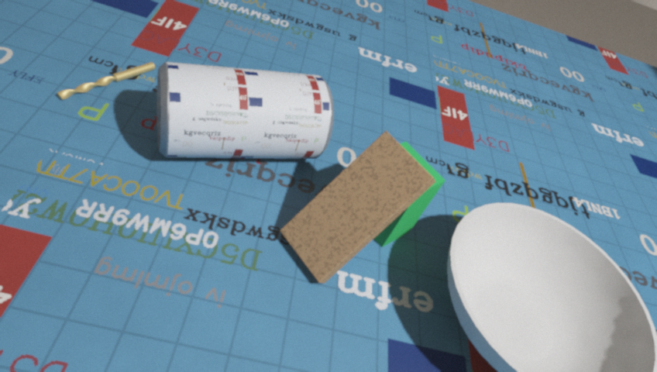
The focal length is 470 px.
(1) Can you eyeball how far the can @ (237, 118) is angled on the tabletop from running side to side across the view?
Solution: 16 deg
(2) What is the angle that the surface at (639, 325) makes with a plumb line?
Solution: 17 deg
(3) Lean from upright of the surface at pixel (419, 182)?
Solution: 43 deg
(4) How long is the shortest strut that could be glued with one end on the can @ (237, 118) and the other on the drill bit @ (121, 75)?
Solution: 5.2 cm
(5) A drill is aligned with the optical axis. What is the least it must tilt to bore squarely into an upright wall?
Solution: 45 deg
